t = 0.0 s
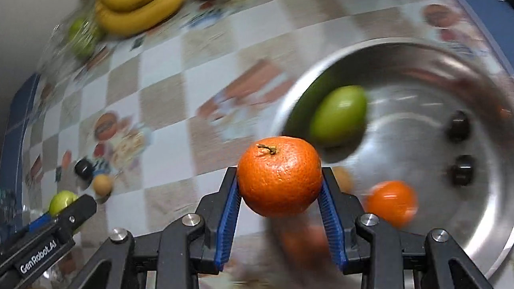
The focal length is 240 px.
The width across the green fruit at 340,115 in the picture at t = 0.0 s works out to 1.6 in.
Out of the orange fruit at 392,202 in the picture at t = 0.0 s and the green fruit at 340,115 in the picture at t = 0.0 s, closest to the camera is the orange fruit.
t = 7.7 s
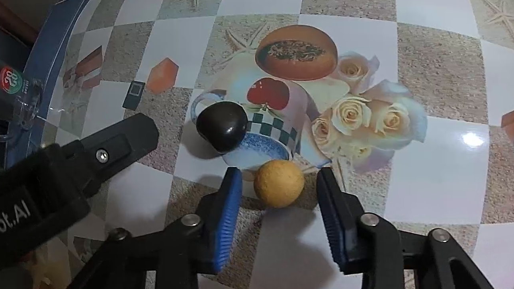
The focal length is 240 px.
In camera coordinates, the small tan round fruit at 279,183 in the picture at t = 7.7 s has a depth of 4.4 in.
